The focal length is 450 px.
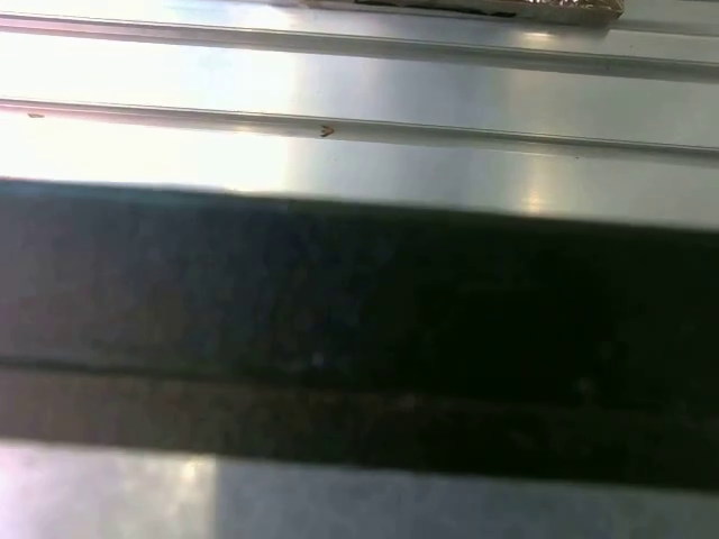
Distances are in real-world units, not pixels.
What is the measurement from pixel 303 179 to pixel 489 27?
0.111 meters

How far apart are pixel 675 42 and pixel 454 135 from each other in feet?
0.368

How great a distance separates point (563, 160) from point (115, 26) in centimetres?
21.8

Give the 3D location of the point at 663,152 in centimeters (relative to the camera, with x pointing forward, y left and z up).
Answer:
(20.7, -14.4, 5.7)

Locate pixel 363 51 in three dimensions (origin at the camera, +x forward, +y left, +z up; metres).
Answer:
(0.208, -0.003, 0.105)

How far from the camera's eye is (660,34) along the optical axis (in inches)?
8.12

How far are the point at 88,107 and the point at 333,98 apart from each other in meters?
0.113

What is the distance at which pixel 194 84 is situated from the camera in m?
0.205

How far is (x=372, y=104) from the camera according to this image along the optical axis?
20.6cm

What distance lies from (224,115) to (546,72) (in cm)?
15.2

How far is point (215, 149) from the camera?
0.677ft

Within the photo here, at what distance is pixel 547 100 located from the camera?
0.206 meters

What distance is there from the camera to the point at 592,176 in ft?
0.675

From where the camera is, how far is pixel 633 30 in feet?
0.676

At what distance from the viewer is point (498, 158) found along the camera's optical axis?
8.13 inches

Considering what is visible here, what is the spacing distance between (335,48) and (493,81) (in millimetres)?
75

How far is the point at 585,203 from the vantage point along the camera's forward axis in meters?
0.204

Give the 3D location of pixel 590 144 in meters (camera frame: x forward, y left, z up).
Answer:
(0.206, -0.109, 0.061)
